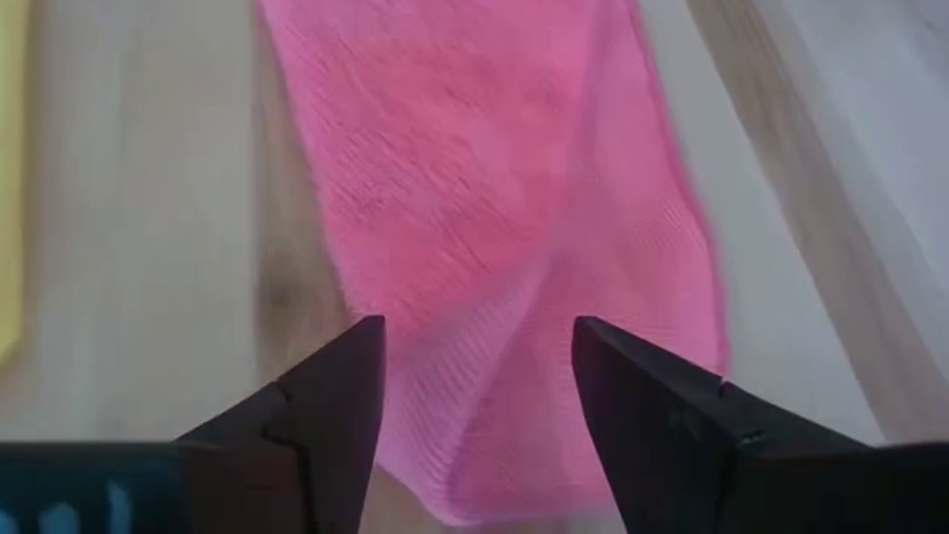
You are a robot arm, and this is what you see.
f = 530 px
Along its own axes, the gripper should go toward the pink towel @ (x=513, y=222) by 1.5 cm right and 0.6 cm up.
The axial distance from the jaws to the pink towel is 5.7 cm.
